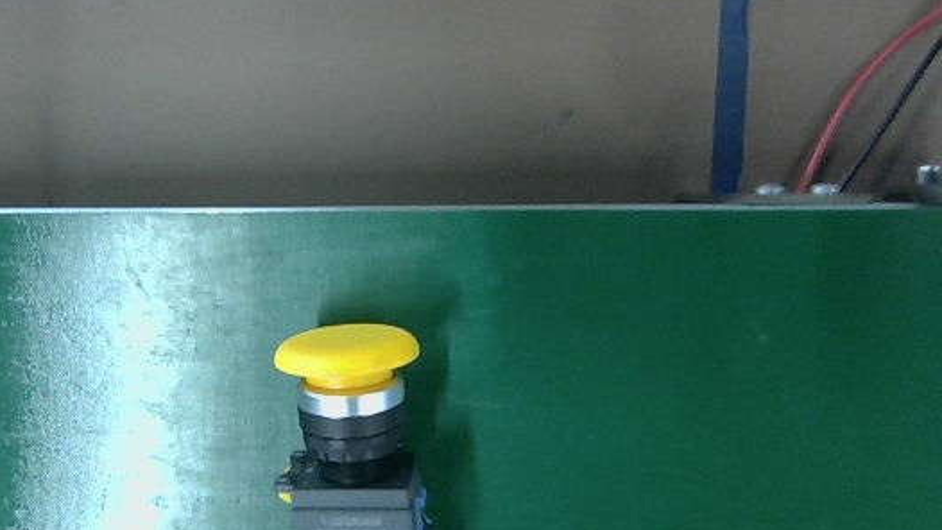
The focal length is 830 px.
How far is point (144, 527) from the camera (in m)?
0.26
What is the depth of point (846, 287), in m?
0.22
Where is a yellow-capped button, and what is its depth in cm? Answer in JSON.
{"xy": [351, 355], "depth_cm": 22.0}
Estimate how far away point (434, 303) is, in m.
0.24
